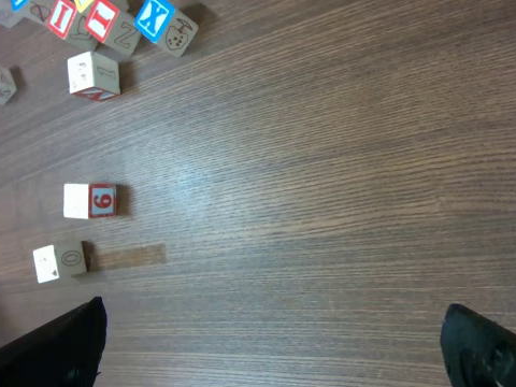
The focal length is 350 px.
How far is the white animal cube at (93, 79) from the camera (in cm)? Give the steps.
Physical span ≈ 4.1 cm
Opposite edges: (91, 51), (95, 100)
Apparent span = √((95 − 91)² + (100 − 51)²) = 49 px
Depth = focal length × physical span / apparent span = 350 × 4.1 / 49 = 29.3 cm
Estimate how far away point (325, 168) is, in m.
0.240
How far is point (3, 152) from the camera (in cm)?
37.8
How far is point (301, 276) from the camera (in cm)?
24.7
